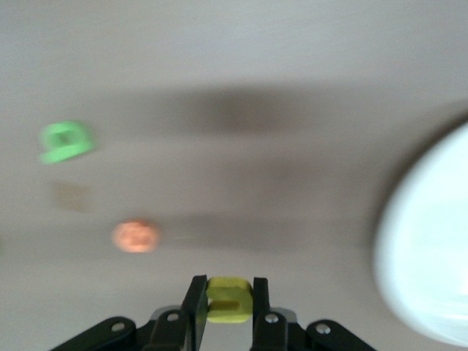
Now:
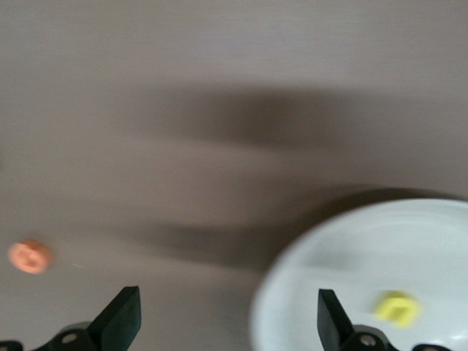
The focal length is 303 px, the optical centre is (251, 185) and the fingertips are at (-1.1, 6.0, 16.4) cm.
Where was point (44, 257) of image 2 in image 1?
[155, 233]
